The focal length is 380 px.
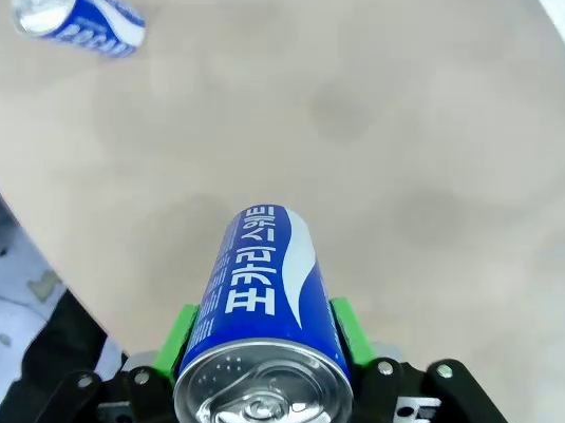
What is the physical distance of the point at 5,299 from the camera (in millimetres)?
1330

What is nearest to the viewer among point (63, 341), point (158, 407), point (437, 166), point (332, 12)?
point (158, 407)

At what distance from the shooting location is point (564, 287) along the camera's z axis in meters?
0.368

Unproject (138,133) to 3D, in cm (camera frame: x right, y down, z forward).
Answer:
(-13.3, -7.3, 33.3)

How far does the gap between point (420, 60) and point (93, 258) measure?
0.376 meters

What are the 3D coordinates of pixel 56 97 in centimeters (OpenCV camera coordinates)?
(-22.4, -11.5, 32.3)

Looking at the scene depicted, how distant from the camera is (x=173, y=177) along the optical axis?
0.343 m

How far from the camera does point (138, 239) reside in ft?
1.175

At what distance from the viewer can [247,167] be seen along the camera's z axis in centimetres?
34.0

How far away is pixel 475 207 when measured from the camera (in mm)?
346

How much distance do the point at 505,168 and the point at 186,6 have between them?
34.0 centimetres

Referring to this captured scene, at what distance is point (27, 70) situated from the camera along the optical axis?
315 mm

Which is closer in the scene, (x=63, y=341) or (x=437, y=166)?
(x=437, y=166)

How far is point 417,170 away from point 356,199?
0.211 ft

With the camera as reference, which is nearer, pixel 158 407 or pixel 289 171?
pixel 158 407

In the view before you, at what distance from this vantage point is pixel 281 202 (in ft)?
1.138

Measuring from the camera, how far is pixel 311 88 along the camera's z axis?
1.056 feet

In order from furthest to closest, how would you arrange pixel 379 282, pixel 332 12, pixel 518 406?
1. pixel 518 406
2. pixel 379 282
3. pixel 332 12

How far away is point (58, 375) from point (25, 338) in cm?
101.2

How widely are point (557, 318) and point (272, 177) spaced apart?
390 mm

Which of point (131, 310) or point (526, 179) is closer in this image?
point (526, 179)

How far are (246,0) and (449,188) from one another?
25.4cm

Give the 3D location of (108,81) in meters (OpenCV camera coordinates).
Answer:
(-0.163, -0.123, 0.321)
